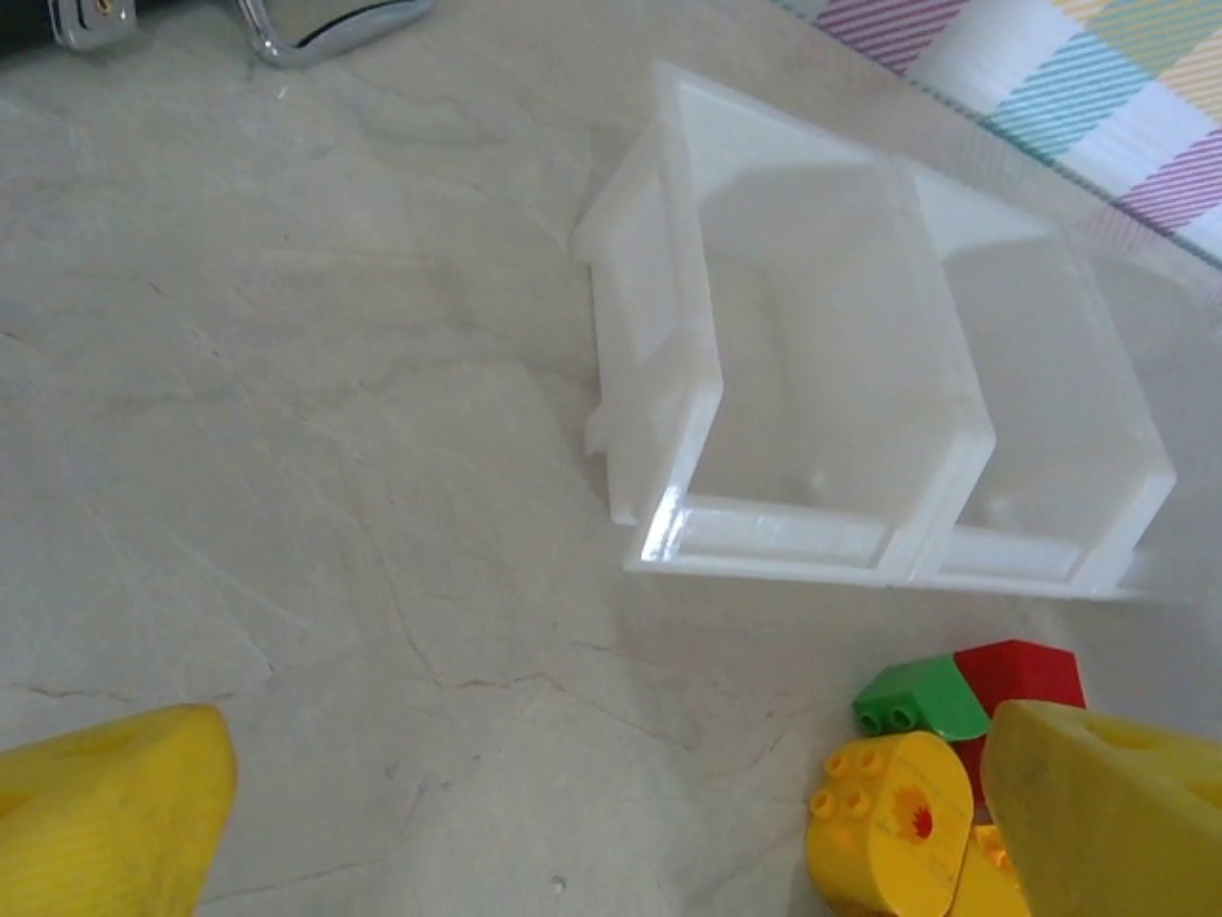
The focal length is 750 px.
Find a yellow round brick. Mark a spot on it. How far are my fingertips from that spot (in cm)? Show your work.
Where the fingertips would meet: pixel (606, 744), depth ≈ 9.3 cm
Yellow round brick: pixel (888, 822), depth ≈ 24.5 cm
Ahead = object depth − fingertip depth = 24.5 − 9.3 = 15.2 cm
Right of the fingertips ≈ 9.4 cm
Down from the fingertips ≈ 8.4 cm
Straight-line distance = √(ahead² + right² + down²) = √(15.2² + 9.4² + 8.4²) = 19.7 cm
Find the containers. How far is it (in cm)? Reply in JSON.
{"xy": [657, 346], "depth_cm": 25.0}
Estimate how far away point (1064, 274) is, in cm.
36.3
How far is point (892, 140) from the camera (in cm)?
50.6
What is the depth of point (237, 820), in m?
0.192
